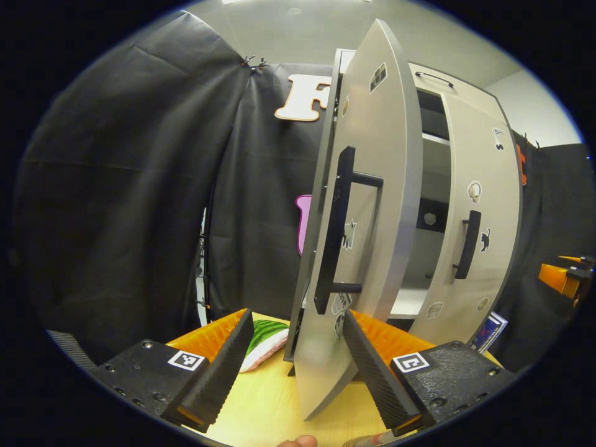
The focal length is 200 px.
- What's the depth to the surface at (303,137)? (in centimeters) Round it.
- Somewhere near 68 centimeters.
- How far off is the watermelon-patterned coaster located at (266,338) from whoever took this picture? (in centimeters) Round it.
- It's 45 centimeters away.
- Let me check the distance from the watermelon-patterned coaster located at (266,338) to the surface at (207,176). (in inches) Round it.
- It comes to 24 inches.
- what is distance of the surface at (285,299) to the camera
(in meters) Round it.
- 0.74 meters or so.
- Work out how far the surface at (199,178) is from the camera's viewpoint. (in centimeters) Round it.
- It's roughly 59 centimeters from the lens.
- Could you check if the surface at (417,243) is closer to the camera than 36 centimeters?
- no
